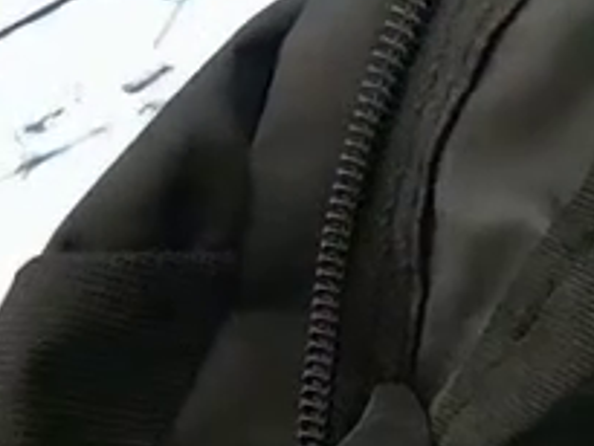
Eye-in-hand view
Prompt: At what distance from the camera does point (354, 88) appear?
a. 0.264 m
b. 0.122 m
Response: b

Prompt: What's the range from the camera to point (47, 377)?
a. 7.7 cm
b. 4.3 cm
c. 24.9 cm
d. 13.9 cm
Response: d

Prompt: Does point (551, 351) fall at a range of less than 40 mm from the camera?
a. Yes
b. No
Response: b

